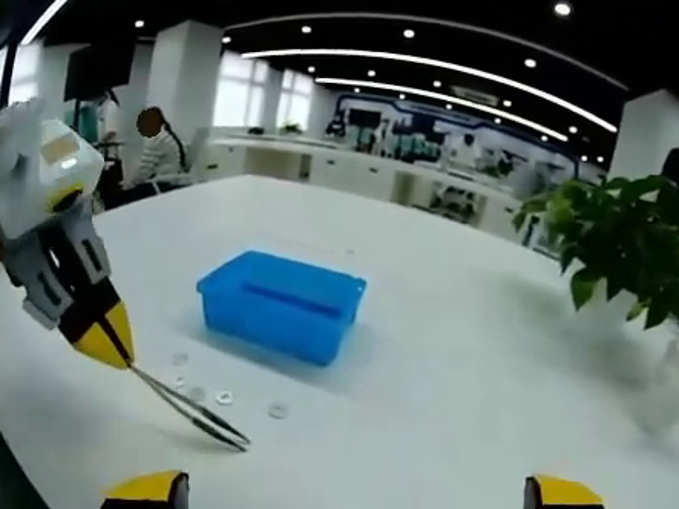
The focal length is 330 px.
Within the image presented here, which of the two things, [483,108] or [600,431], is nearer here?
[600,431]

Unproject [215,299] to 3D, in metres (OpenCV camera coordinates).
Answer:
(-0.133, 0.044, 0.327)

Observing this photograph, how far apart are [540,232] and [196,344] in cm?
273.4

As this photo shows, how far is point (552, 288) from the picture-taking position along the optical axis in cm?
66.3

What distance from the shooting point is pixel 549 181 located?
2.84 m

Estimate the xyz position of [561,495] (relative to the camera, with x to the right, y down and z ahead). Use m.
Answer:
(0.070, 0.071, 0.061)

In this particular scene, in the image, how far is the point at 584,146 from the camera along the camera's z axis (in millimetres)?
4252

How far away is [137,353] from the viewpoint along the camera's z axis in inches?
11.18

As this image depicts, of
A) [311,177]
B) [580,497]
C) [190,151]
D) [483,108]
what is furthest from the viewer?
[483,108]

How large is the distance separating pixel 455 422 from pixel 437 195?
4598 mm

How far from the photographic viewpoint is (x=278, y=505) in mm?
169

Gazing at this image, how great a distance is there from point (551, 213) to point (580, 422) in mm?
386

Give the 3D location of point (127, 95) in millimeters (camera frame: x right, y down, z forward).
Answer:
(-3087, -2555, 3653)

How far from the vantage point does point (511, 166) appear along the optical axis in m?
4.89

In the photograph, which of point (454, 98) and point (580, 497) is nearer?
point (580, 497)

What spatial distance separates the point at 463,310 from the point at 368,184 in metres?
2.46

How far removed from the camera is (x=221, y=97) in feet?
15.50

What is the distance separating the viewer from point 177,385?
256mm

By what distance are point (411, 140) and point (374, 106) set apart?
36.82 inches

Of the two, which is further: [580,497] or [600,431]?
[600,431]

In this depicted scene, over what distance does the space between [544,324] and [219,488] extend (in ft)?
1.81

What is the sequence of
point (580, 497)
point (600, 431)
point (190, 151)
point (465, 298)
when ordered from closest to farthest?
point (580, 497), point (600, 431), point (465, 298), point (190, 151)

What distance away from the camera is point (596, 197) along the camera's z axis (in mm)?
416
